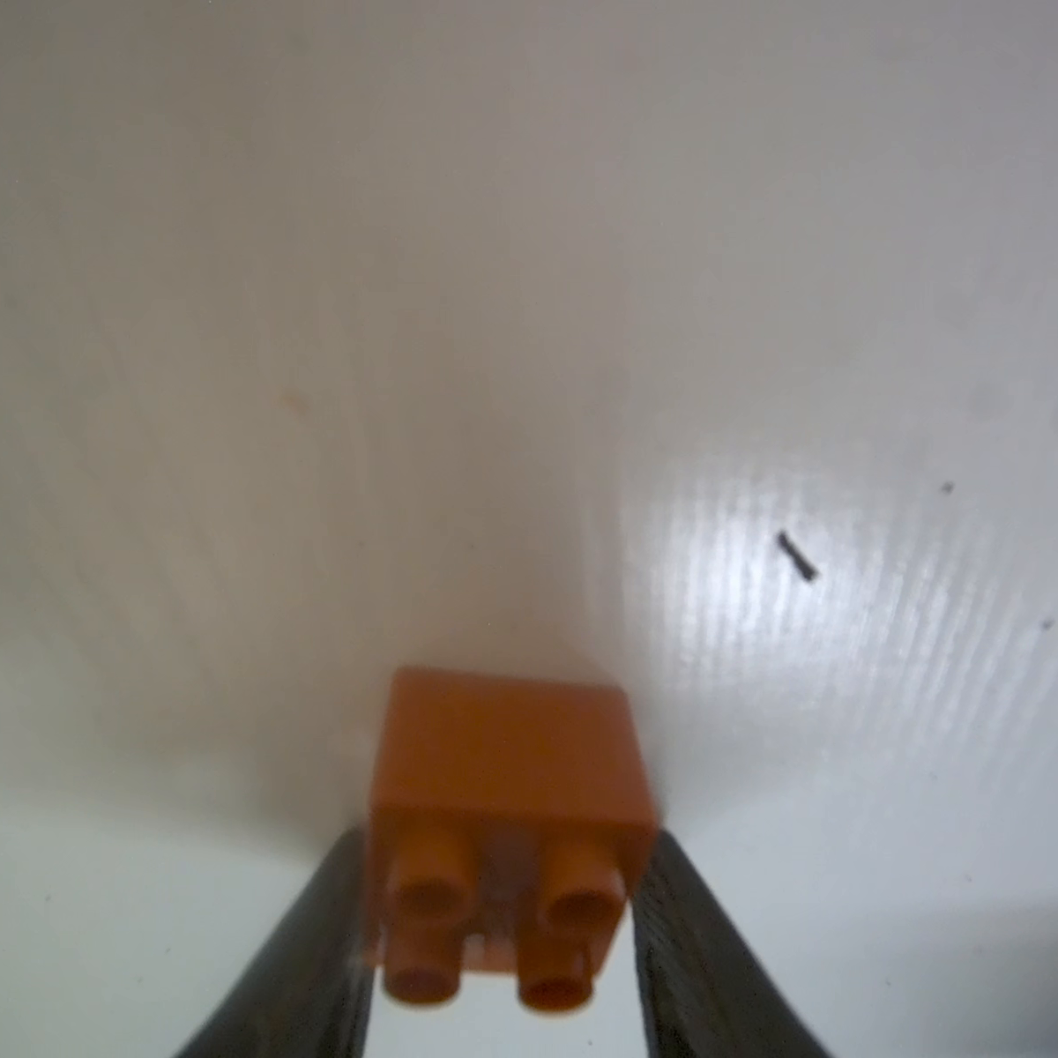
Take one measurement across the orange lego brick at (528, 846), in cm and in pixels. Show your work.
True size ≈ 3.2 cm
Opposite edges: (368, 831), (648, 858)
Apparent size = √((648 − 368)² + (858 − 831)²) = 281 px
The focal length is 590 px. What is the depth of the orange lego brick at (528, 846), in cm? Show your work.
Depth = focal length × true size / apparent size = 590 × 3.2 / 281 = 6.7 cm
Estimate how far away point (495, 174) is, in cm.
4.8
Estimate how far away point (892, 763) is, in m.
0.083
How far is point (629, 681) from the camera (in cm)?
7.5
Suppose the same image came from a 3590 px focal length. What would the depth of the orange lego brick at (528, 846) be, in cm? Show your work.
Depth = focal length × true size / apparent size = 3590 × 3.2 / 281 = 40.9 cm
